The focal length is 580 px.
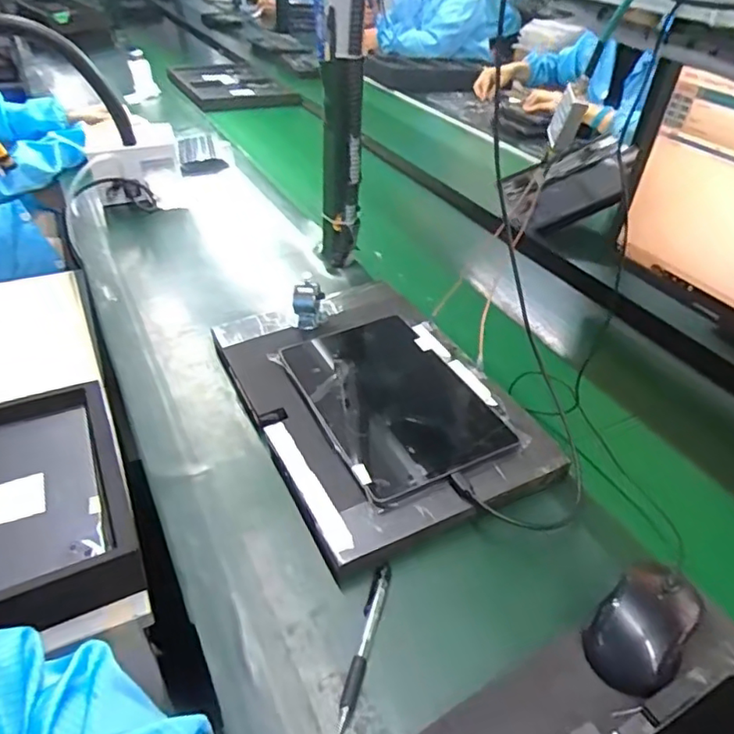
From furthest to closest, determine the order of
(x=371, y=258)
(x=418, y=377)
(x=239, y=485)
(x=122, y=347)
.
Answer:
(x=371, y=258)
(x=122, y=347)
(x=418, y=377)
(x=239, y=485)

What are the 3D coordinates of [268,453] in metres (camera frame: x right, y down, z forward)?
(-0.105, 0.092, 0.615)

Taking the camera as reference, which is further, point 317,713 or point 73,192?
point 73,192

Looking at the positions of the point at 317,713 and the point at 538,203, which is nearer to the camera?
the point at 317,713

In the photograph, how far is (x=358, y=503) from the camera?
529 mm

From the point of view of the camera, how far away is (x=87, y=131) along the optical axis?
114.8 cm

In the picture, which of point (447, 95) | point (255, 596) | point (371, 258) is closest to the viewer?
point (255, 596)

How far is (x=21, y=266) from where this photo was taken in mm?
1240

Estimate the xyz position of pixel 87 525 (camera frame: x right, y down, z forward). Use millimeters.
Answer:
(-293, 166, 605)

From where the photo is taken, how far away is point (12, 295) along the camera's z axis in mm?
994

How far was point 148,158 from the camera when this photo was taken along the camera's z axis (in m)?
1.008

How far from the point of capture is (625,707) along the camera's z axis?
40.1cm

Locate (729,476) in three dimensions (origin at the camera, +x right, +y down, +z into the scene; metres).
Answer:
(0.488, 0.148, 0.778)

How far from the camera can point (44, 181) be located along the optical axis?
1103mm

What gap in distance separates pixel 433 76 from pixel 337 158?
1136 millimetres

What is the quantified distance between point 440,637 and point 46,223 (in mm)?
1299

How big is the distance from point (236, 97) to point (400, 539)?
1386 millimetres

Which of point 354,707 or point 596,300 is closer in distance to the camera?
point 354,707

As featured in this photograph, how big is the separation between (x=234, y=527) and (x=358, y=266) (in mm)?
486

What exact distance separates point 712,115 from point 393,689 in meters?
0.743

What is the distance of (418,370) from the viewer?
0.661 m

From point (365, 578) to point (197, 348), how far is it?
0.373 meters

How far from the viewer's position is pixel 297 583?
1.653 ft
